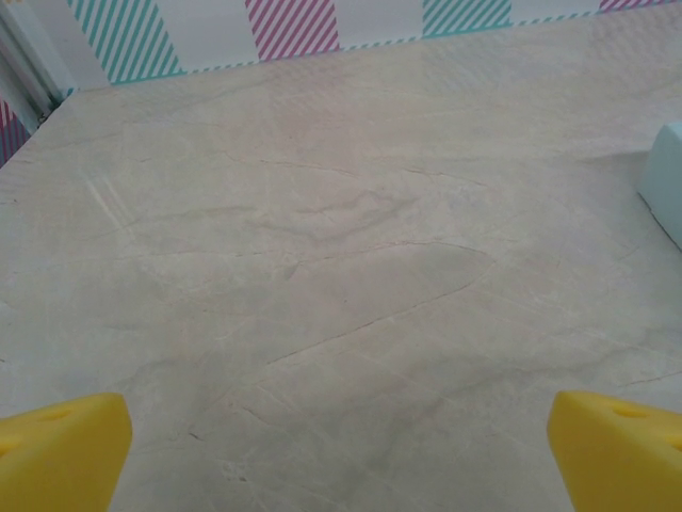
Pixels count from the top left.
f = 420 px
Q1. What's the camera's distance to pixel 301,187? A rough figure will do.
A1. Pixel 301,187 sits 266mm from the camera.

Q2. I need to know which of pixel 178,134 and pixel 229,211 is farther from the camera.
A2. Of pixel 178,134 and pixel 229,211, the camera is farther from pixel 178,134.

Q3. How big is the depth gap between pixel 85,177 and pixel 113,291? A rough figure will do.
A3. Along the optical axis, pixel 85,177 is offset behind pixel 113,291 by 88mm.

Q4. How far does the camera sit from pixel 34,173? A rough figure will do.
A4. By my estimate, pixel 34,173 is 329mm from the camera.

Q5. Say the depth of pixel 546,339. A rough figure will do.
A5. From where the picture was taken, pixel 546,339 is about 172mm away.

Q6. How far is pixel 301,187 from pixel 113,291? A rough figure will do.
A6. A string stretched from pixel 301,187 to pixel 113,291 would measure 124mm.

